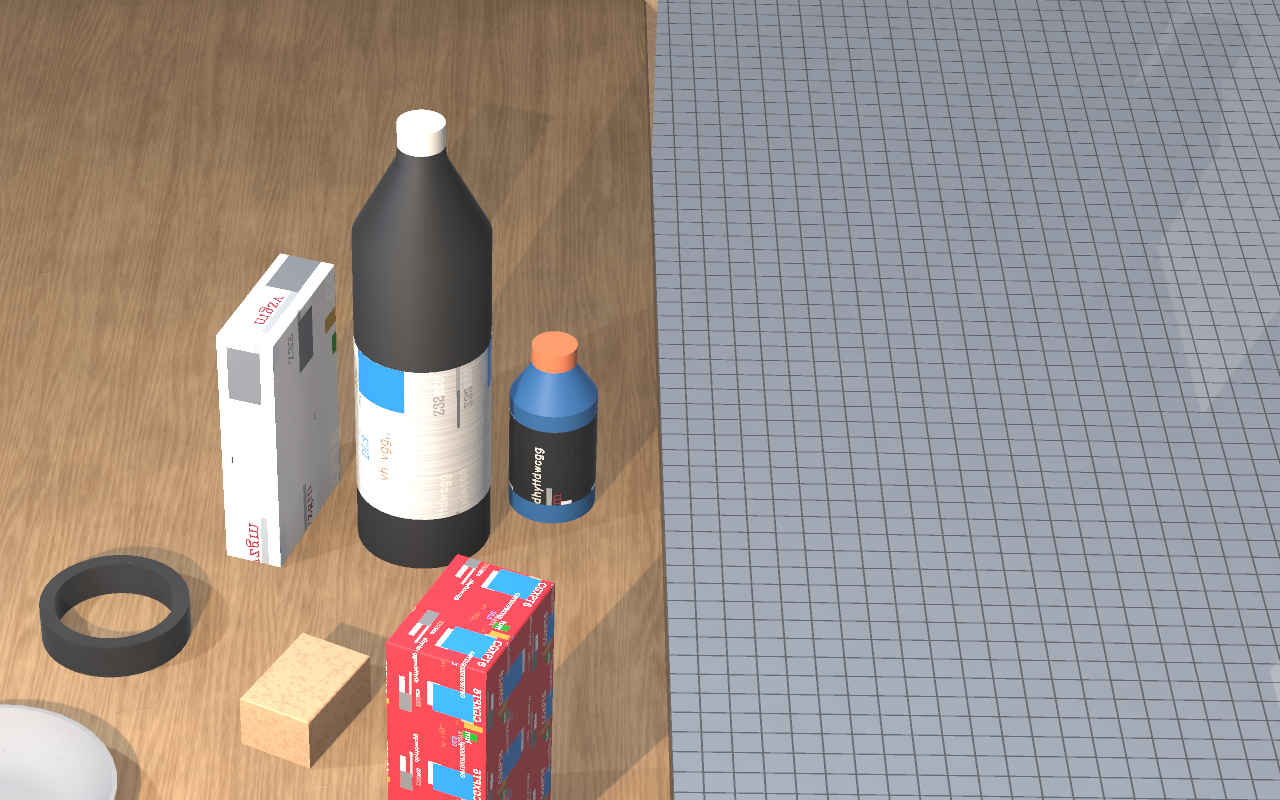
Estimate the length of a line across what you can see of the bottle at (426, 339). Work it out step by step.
Real size: about 8.6 cm
Endpoints: (354, 339), (491, 339)
Size in pixels = 491 - 354 = 137 px
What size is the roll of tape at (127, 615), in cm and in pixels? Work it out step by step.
Real size: about 9.4 cm
Endpoints: (40, 621), (190, 611)
Size in pixels = sqrt((190 - 40)^2 + (621 - 611)^2) = 150 px
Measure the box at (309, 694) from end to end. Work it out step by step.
Real size: about 8.3 cm
Endpoints: (261, 749), (350, 649)
Size in pixels = sqrt((350 - 261)^2 + (749 - 649)^2) = 134 px
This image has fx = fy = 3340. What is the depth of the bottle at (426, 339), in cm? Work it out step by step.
Depth = focal length * real size / size in pixels = 3340 * 8.6 / 137 = 209.7 cm
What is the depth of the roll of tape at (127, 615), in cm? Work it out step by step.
Depth = focal length * real size / size in pixels = 3340 * 9.4 / 150 = 209.3 cm
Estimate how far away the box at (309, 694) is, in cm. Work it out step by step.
Depth = focal length * real size / size in pixels = 3340 * 8.3 / 134 = 206.9 cm
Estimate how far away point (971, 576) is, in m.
3.214
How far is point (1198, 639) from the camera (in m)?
3.145
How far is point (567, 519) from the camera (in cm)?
222.9
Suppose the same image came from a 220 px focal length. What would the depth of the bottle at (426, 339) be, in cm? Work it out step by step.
Depth = focal length * real size / size in pixels = 220 * 8.6 / 137 = 13.8 cm
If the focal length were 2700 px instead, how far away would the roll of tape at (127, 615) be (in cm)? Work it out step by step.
Depth = focal length * real size / size in pixels = 2700 * 9.4 / 150 = 169.2 cm
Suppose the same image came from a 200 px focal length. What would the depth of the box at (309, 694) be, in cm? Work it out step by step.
Depth = focal length * real size / size in pixels = 200 * 8.3 / 134 = 12.4 cm
